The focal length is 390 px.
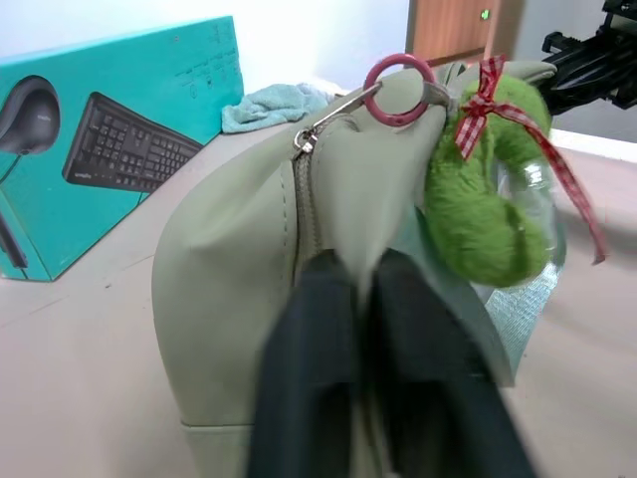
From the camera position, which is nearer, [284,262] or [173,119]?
[284,262]

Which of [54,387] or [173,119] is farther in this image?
[173,119]

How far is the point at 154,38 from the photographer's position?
438mm

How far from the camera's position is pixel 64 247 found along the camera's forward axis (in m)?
0.318

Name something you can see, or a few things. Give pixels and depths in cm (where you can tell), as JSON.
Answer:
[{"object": "keychain", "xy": [479, 198], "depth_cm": 11.3}, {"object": "pink ring", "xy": [400, 77]}]

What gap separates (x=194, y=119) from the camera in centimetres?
52.4

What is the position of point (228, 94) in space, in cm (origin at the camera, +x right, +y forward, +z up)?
(-14.7, 62.9, 23.5)

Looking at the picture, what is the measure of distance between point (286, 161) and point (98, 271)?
0.915 feet

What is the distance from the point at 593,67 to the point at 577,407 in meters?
0.194

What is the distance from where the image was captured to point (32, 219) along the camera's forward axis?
288 millimetres

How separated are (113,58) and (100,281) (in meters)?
0.219

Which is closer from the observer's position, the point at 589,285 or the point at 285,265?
the point at 285,265

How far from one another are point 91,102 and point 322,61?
0.703 m

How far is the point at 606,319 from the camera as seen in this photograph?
26.5 centimetres

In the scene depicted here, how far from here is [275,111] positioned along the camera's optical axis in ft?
2.127

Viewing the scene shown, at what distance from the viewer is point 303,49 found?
2.869 ft

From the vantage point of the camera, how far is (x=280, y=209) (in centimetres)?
10.4

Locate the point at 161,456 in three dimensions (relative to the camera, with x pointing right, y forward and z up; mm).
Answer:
(-79, 192, -110)
